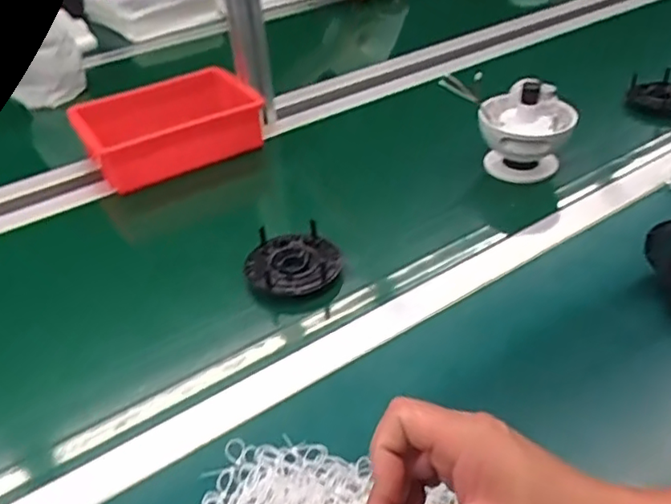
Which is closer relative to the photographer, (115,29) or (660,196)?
(660,196)

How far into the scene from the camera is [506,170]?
0.78 metres

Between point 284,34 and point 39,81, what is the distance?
24.52 inches

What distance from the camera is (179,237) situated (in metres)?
0.83

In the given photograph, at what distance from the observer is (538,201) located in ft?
2.64

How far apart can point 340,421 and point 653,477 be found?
0.28 meters

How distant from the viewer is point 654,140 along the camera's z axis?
885mm

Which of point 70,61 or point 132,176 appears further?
point 70,61

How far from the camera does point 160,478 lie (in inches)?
18.60

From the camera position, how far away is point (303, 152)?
1.14 m

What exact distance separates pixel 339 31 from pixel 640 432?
3.388 feet

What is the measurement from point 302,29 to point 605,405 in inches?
43.26

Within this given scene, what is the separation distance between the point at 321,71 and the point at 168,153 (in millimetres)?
790

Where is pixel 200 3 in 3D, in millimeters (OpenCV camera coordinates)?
(-305, -560, 1369)

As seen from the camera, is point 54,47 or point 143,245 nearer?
point 143,245

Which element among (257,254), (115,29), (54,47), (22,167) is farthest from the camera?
(115,29)

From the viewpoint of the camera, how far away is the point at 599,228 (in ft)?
2.29

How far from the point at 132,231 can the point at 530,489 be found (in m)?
0.64

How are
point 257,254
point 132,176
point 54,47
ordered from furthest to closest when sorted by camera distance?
point 54,47 → point 132,176 → point 257,254

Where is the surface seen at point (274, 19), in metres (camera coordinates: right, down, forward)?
(-0.143, -0.542, 1.417)

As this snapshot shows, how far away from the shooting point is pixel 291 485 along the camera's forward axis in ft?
1.45

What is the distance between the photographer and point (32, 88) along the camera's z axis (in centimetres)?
99.7

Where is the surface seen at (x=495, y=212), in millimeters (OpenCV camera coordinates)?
(231, -57, 877)
